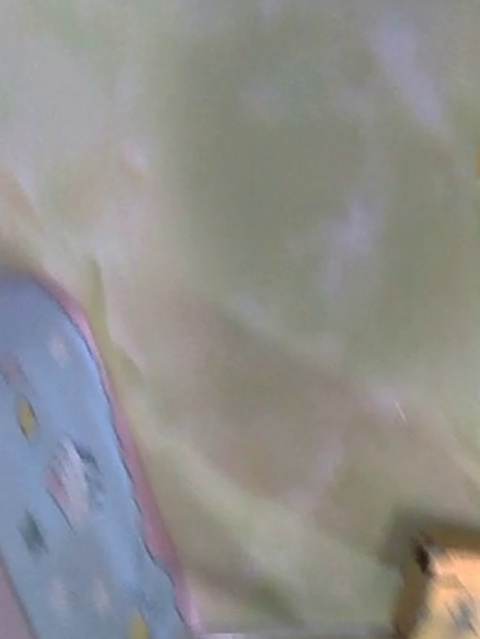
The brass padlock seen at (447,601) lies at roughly 14.7 cm from the camera.
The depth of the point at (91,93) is 14.1 cm.
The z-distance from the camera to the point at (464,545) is 14.9 cm.
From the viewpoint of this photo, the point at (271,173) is 14.0 cm away.
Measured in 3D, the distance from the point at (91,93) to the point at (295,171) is 4.2 cm.
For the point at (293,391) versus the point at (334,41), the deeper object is the point at (293,391).
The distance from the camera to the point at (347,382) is 15.1 cm.
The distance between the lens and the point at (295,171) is 13.9 cm.
